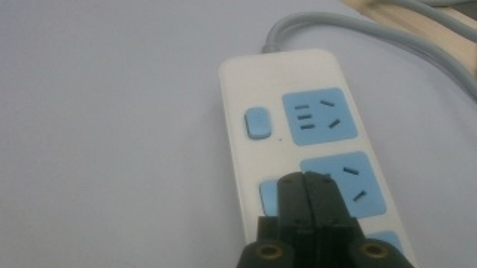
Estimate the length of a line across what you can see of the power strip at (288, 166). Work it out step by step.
Real span ~ 7.1 cm
Edge pixels: (236, 175), (373, 152)
Span in the image = sqrt((373 - 236)**2 + (175 - 152)**2) = 139 px
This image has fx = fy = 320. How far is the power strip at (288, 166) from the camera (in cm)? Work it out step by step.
Distance from the camera = focal length * real span / span in the image = 320 * 7.1 / 139 = 16.3 cm
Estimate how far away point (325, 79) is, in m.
0.184
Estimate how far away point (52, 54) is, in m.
0.221
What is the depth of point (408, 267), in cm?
6.6
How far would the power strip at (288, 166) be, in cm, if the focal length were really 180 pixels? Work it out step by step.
Distance from the camera = focal length * real span / span in the image = 180 * 7.1 / 139 = 9.2 cm
